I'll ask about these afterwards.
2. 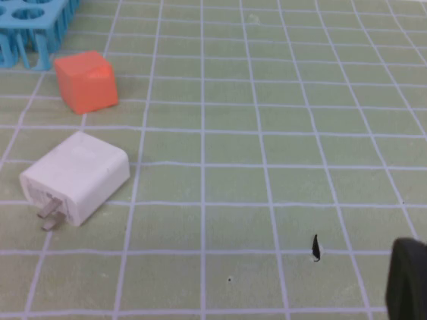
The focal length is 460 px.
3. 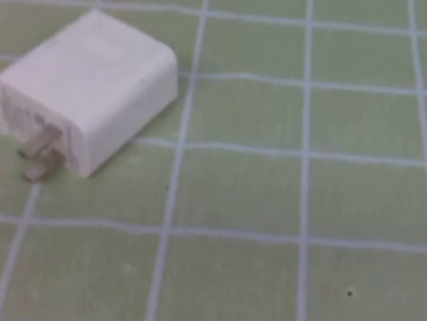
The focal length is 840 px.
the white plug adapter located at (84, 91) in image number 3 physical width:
6.4 cm
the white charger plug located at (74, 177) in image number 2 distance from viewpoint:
29.5 cm
